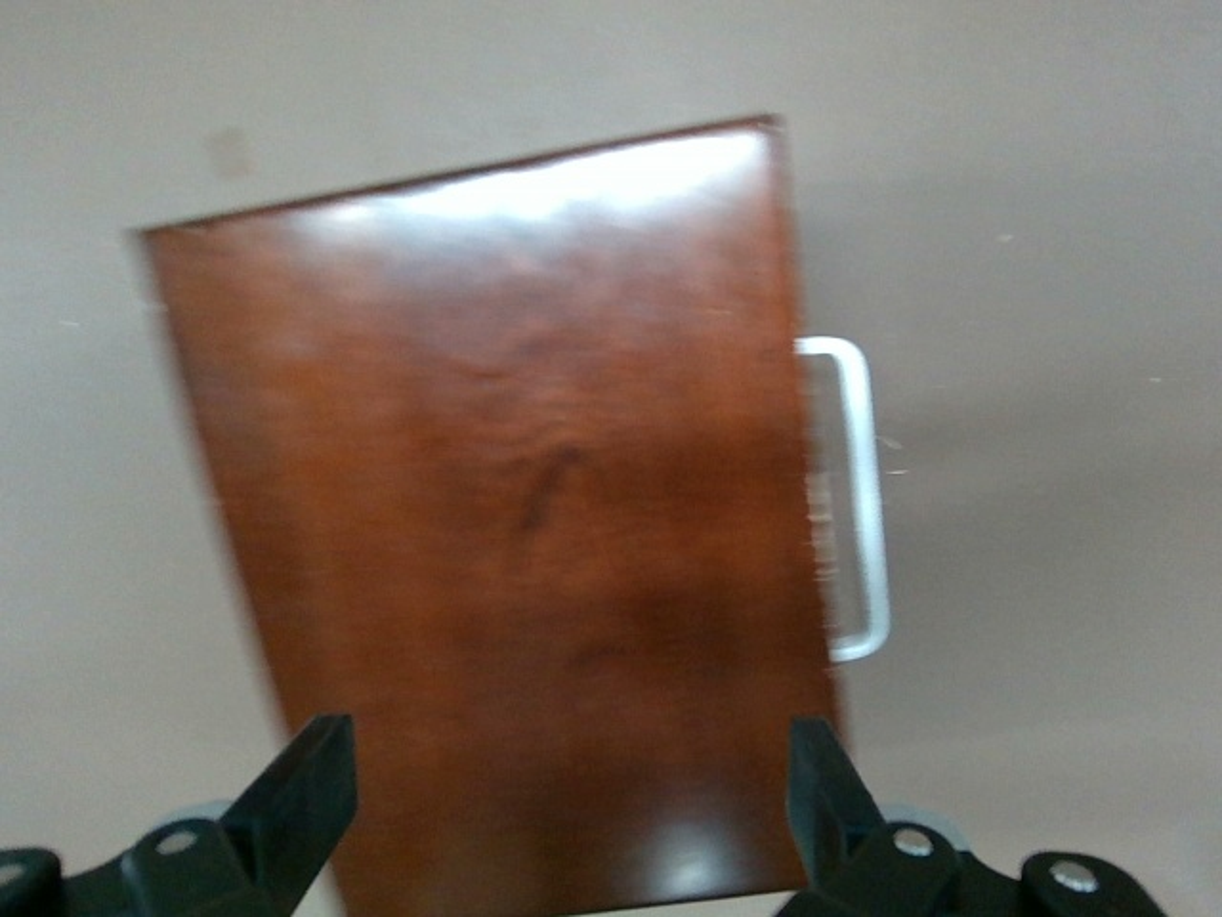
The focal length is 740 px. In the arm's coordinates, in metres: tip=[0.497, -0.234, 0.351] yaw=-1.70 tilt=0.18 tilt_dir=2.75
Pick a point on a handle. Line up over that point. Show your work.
Handle: at (867, 476)
Going straight down, the gripper lands at: (608, 522)
Gap right in the picture ≈ 0.167 m
Gap up in the picture ≈ -0.039 m, after correcting for the viewing angle (in raw pixels, the point is above the landing spot)
Picture right, in the arm's axes = (cos(yaw), sin(yaw)) = (cos(-1.70), sin(-1.70)) = (-0.129, -0.992)
Picture up, in the arm's axes = (-sin(yaw), cos(yaw)) = (0.992, -0.129)
Move = gap right · picture right + gap up · picture up = 0.167 · (-0.129, -0.992) + (-0.039) · (0.992, -0.129) = (-0.060, -0.161) m
Goal = tip + move = (0.497, -0.234) + (-0.060, -0.161) = (0.437, -0.395) m
Length of the move = √((-0.060)² + (-0.161)²) = 0.172 m
Lined up before the move (within 0.02 m)? 0.172 ≥ 0.02, so no
